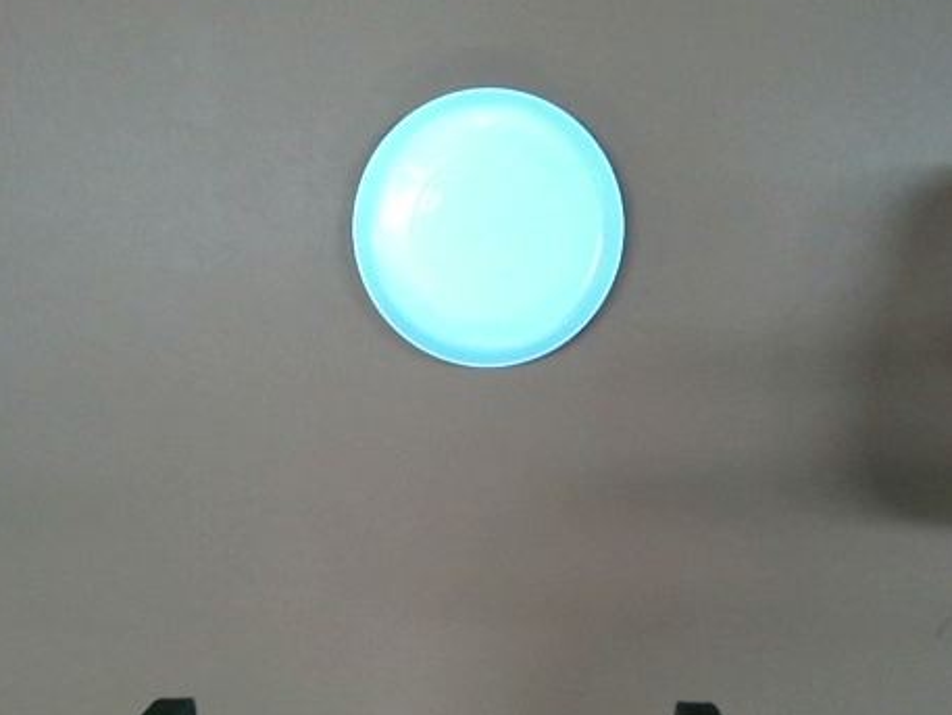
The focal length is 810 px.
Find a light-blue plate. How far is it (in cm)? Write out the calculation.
Pixel: (490, 199)
Edge pixels: (488, 88), (488, 365)
Span in the image = 365 - 88 = 277 px
True span ≈ 18.5 cm
Depth = focal length * true span / span in the image = 810 * 18.5 / 277 = 54.1 cm
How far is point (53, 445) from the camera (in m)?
0.619
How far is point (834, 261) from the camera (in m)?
0.561
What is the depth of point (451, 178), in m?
0.553
